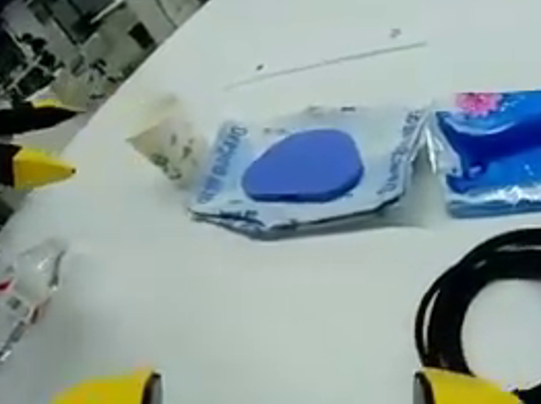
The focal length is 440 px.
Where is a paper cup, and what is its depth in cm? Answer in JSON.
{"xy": [168, 141], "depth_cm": 41.0}
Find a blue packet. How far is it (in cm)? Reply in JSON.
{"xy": [385, 132], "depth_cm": 32.9}
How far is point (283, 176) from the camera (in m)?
0.352
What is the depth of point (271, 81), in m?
0.532
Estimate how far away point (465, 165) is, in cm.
25.8
